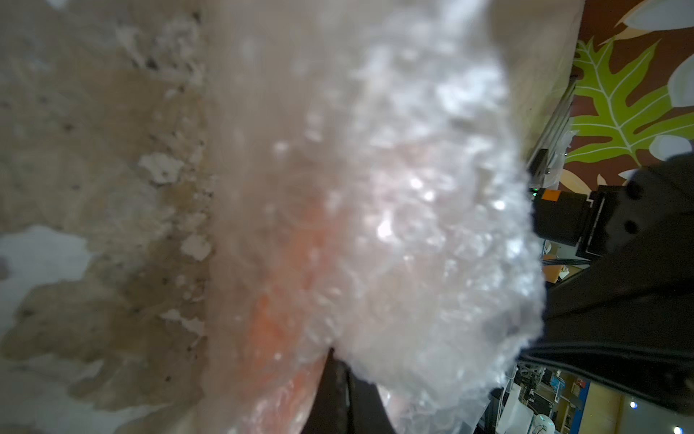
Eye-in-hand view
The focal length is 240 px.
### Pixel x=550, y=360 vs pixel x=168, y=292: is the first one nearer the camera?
nope

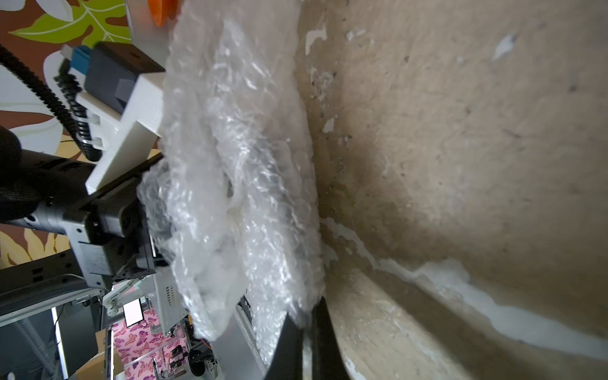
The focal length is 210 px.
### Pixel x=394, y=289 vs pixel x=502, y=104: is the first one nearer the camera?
nope

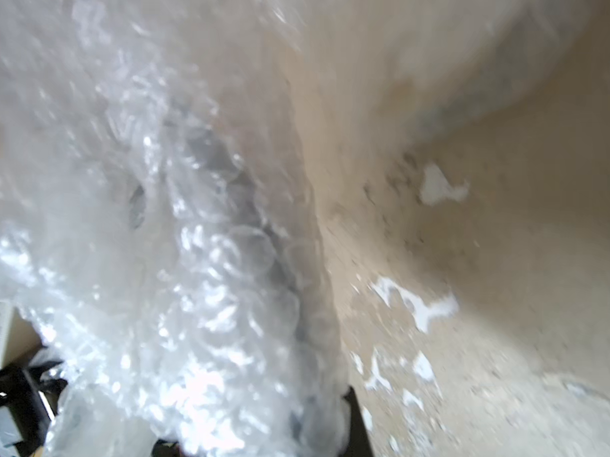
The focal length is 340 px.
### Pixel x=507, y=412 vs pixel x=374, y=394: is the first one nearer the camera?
yep

